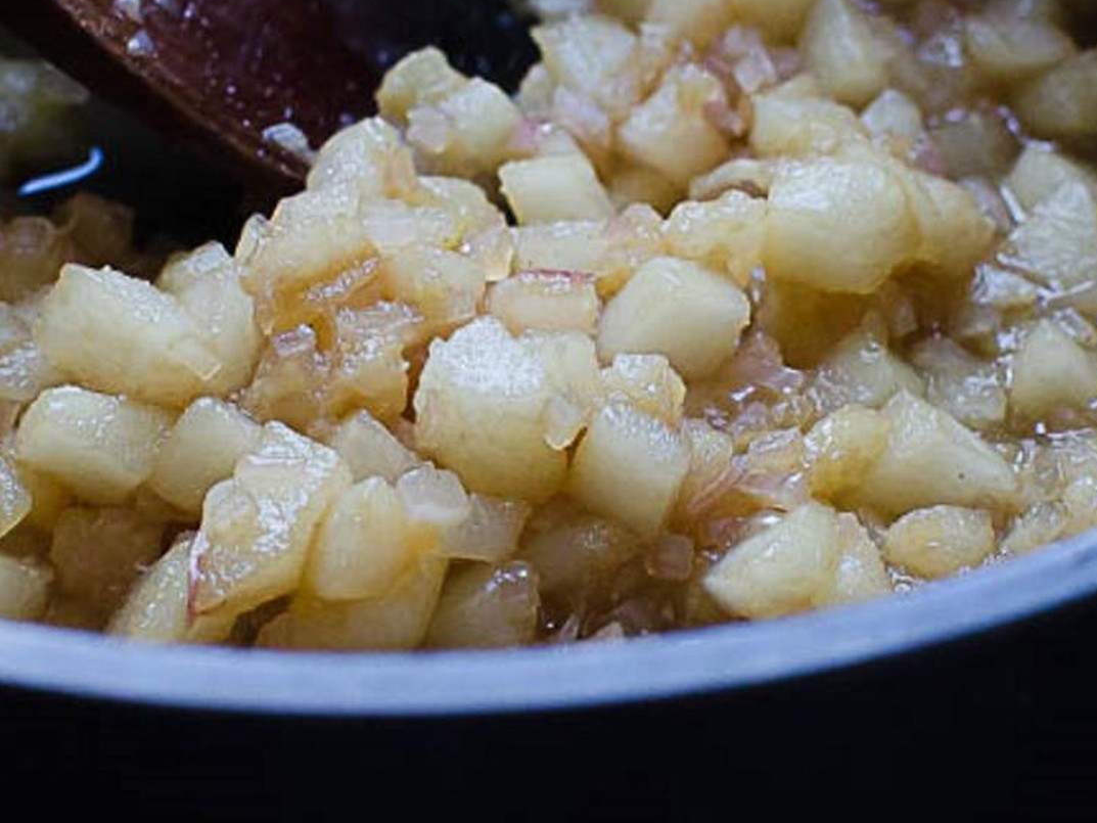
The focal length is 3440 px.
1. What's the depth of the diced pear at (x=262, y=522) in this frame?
approx. 30.0cm
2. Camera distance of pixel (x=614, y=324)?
approx. 33.3cm
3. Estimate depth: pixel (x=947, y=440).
approx. 33.1cm
